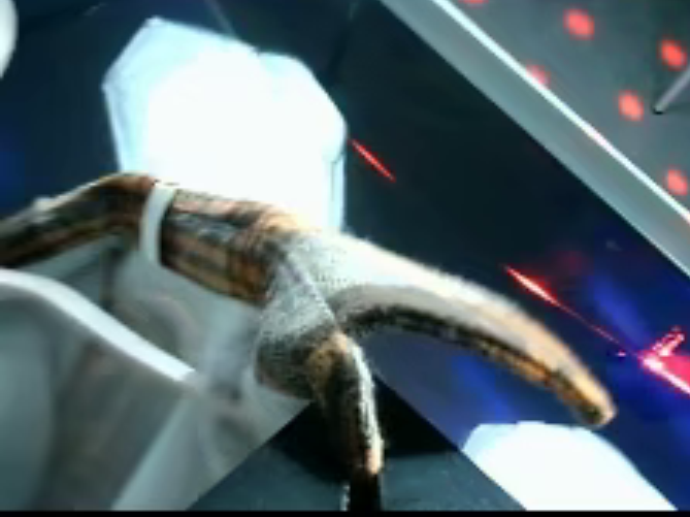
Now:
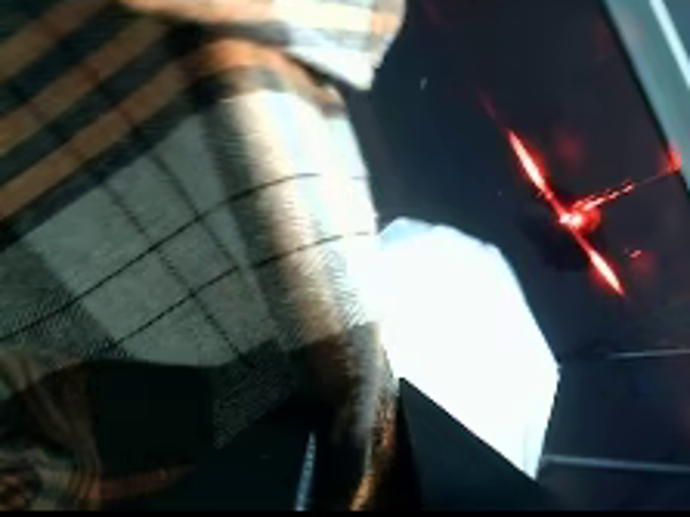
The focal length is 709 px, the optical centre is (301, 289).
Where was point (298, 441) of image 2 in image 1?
on the gripper
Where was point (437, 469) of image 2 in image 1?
on the gripper
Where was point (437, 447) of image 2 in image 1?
on the gripper
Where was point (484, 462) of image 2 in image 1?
on the gripper
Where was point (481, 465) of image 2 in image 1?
on the gripper
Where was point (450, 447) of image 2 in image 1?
on the gripper
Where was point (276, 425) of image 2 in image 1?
on the gripper
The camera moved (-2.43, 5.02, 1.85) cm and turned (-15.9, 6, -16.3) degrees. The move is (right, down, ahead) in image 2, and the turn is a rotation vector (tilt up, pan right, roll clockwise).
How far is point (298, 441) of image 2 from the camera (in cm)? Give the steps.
Match in image 1: it moves with the camera, so can't triangulate
Depth by eye ≈ 12.7 cm
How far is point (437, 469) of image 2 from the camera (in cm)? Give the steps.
Match in image 1: it moves with the camera, so can't triangulate
Depth by eye ≈ 11.6 cm
